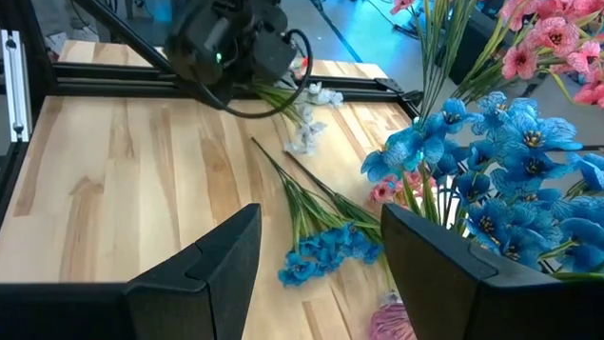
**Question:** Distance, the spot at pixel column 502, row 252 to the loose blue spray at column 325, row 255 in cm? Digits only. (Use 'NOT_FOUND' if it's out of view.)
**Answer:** 25.7

